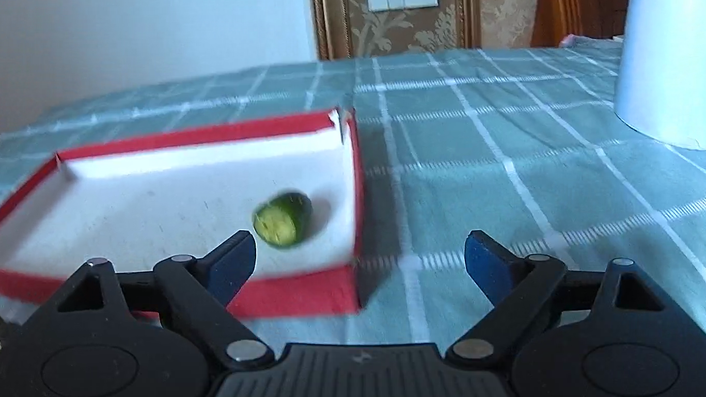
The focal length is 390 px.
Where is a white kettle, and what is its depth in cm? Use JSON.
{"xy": [684, 66], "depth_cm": 25.9}
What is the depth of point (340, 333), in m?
0.168
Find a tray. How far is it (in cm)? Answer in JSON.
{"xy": [133, 202], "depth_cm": 28.0}
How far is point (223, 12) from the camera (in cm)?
83.5
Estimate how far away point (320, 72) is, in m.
0.578
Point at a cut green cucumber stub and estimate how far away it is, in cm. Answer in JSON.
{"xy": [280, 220], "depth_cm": 21.8}
